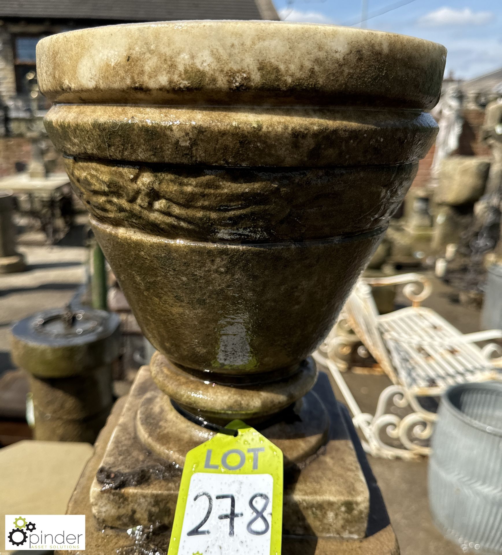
depth of the spot at pixel (303, 90)
[mm]
About 431 millimetres
Camera distance of the spot at pixel (192, 338)? [mm]
About 535 millimetres
How far off is the urn flared lip at (239, 64) from whoever took this picture? [mm]
About 423 millimetres
Who is nearer to the camera, the square stone plinth at (159, 480) or the spot at pixel (340, 179)?
The spot at pixel (340, 179)
Quick one: depth of the spot at pixel (150, 136)? [mm]
About 440 millimetres
What is the Euclidean distance between the square stone plinth at (159, 480) and the urn flared lip at (239, 64)? [mm]
About 350 millimetres
how far between the spot at pixel (340, 179) and the spot at pixel (303, 90)
[mm]
About 68 millimetres
